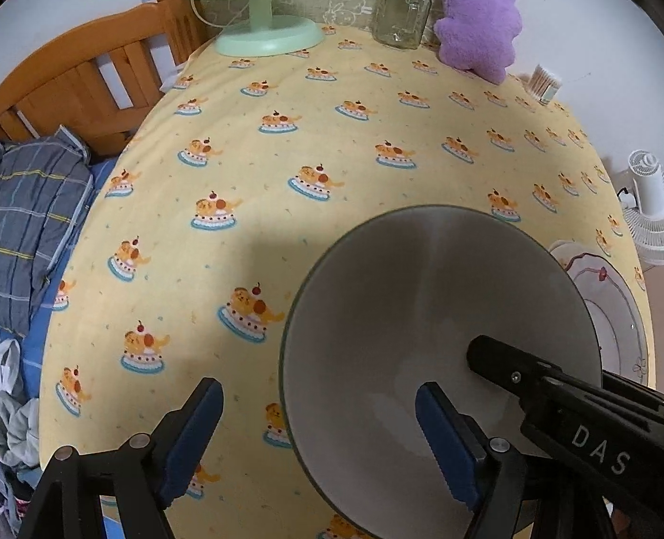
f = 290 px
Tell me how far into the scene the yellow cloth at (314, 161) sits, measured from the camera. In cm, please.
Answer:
Around 24.1cm.
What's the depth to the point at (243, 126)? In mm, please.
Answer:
Around 255mm.
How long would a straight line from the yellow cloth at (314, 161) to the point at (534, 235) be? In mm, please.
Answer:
Around 220mm.
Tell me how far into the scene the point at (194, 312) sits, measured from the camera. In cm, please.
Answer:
Around 18.1cm.
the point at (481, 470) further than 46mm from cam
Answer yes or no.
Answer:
Yes.
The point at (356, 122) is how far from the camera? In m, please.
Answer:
Around 0.269m.
